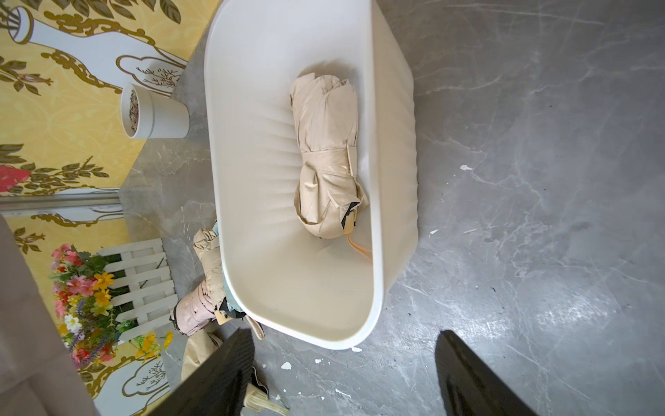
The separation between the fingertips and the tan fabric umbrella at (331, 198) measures 6.6 in.
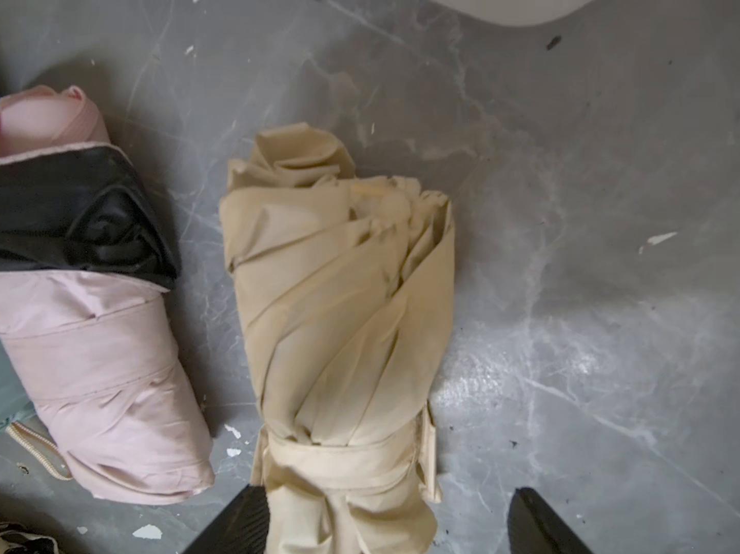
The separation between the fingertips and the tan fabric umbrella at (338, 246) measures 2.7 in.
